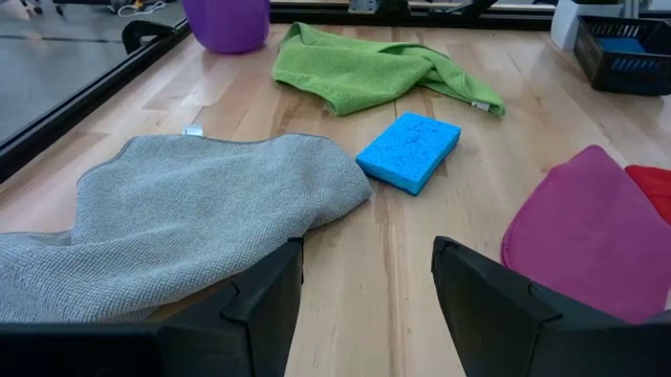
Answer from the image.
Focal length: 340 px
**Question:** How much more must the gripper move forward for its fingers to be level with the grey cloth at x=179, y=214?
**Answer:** 14.1 centimetres

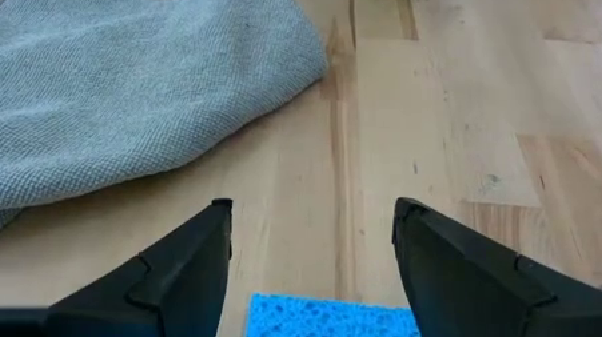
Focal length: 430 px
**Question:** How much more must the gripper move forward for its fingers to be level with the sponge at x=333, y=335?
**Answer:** 2.8 centimetres

